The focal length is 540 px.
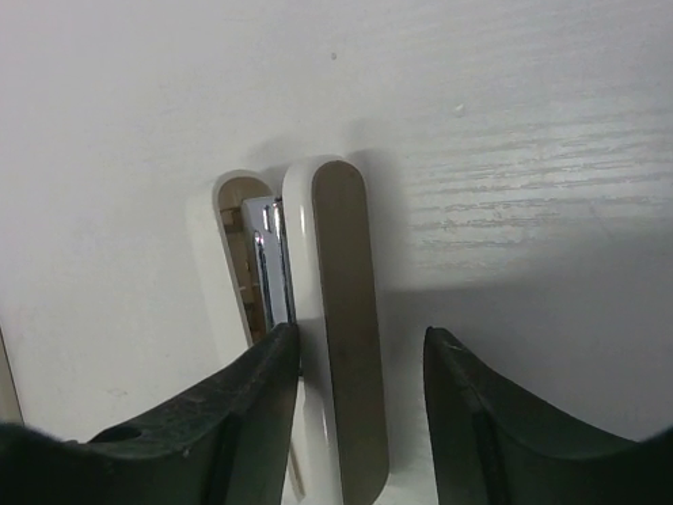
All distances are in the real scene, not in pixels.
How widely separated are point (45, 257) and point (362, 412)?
191mm

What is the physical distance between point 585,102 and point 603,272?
1.58 inches

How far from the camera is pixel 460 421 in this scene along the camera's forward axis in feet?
0.284

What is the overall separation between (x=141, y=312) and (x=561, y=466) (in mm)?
212

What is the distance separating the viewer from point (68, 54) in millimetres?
230

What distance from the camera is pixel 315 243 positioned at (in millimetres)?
137

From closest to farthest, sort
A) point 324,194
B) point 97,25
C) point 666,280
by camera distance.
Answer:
point 666,280, point 324,194, point 97,25

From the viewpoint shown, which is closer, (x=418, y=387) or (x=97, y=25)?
(x=418, y=387)

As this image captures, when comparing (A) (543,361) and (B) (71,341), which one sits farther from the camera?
(B) (71,341)

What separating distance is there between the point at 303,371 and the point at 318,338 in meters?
0.011

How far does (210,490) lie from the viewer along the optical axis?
65 millimetres

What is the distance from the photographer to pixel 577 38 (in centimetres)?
12.0

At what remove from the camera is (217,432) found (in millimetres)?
75

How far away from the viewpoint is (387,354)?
0.163 m

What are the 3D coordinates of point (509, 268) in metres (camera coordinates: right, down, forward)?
(0.045, 0.004, 0.137)

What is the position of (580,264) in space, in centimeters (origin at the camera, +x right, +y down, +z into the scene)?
(6.0, 0.3, 12.7)

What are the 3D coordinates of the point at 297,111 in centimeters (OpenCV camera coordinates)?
(-1.2, -4.3, 16.8)

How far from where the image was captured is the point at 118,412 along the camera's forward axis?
0.830 feet

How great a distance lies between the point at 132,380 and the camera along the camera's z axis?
0.795ft

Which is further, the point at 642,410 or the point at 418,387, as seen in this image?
the point at 418,387

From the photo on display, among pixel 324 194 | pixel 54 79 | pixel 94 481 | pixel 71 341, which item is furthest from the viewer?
pixel 71 341

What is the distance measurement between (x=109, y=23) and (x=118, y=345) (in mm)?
134

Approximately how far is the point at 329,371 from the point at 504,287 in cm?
5.2
